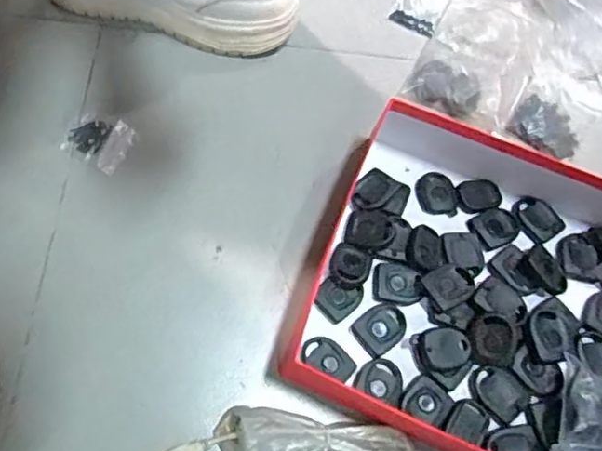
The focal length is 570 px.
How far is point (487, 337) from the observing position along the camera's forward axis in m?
0.454

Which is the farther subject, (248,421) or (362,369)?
(362,369)

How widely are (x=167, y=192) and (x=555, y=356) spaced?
0.320m

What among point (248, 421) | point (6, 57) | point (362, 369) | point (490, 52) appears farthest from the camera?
point (490, 52)

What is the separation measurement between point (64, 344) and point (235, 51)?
305 millimetres

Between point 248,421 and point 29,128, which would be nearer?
point 248,421

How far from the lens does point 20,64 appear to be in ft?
1.609

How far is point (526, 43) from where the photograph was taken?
1.867 feet

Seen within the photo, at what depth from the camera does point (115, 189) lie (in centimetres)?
46.3

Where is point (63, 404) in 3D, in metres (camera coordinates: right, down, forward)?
(-0.174, 0.131, 0.400)

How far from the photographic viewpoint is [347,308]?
0.456 m

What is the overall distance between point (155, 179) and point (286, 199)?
0.373 feet

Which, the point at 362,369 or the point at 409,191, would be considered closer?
the point at 362,369

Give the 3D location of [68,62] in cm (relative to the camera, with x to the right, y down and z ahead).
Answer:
(-22.1, -15.5, 50.1)

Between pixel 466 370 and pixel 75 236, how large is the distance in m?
0.317

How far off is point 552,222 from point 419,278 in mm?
130

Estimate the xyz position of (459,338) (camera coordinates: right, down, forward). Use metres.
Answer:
(0.114, 0.083, 0.454)

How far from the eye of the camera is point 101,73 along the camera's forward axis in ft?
1.646

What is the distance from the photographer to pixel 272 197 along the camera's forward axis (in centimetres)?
48.5

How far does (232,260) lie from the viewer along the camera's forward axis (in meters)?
0.459

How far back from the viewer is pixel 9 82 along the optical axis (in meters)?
0.482

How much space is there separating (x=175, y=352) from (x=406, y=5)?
0.412m

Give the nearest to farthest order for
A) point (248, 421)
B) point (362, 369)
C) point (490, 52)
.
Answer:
point (248, 421), point (362, 369), point (490, 52)
